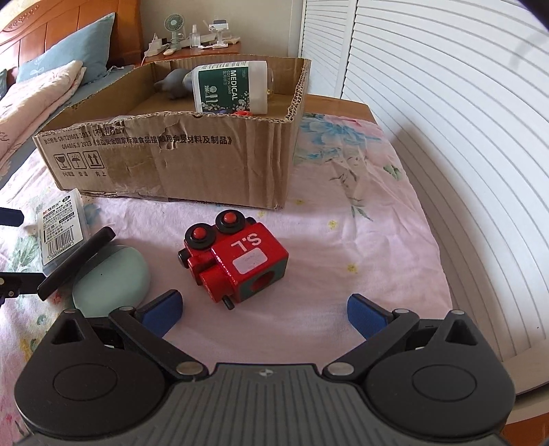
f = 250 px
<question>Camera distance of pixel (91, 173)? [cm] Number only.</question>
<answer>18.8</answer>
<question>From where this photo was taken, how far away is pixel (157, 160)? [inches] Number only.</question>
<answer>6.7</answer>
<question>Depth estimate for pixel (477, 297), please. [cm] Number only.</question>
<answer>24.7</answer>
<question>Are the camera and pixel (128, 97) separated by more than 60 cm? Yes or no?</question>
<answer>No</answer>
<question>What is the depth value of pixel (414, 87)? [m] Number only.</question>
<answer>0.334</answer>
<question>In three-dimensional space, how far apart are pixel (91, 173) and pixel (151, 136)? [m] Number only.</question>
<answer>0.087</answer>
